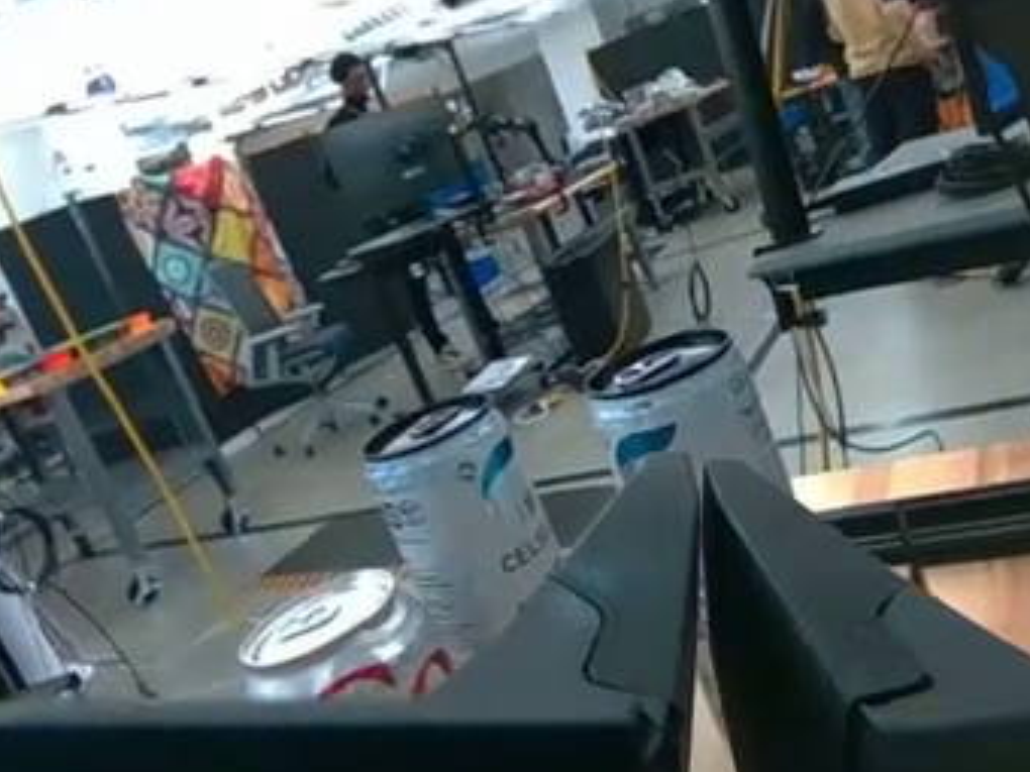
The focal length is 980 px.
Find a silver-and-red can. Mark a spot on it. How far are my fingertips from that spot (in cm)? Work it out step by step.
Where the fingertips would meet: pixel (699, 498), depth ≈ 11.0 cm
Silver-and-red can: pixel (346, 640), depth ≈ 30.6 cm
Ahead = object depth − fingertip depth = 30.6 − 11.0 = 19.6 cm
Right of the fingertips ≈ -9.2 cm
Down from the fingertips ≈ 7.9 cm
Distance = √(ahead² + right² + down²) = √(19.6² + (-9.2)² + 7.9²) = 23.0 cm
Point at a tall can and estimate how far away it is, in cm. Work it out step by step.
Position in the image: (461, 510)
Edges: (401, 549), (534, 491)
Apparent size = √((534 − 401)² + (549 − 491)²) = 145 px
Physical size ≈ 5.4 cm
Depth = focal length × physical size / apparent size = 980 × 5.4 / 145 = 36.5 cm
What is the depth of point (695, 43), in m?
5.59
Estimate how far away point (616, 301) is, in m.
4.70
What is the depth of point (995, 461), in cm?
80.5
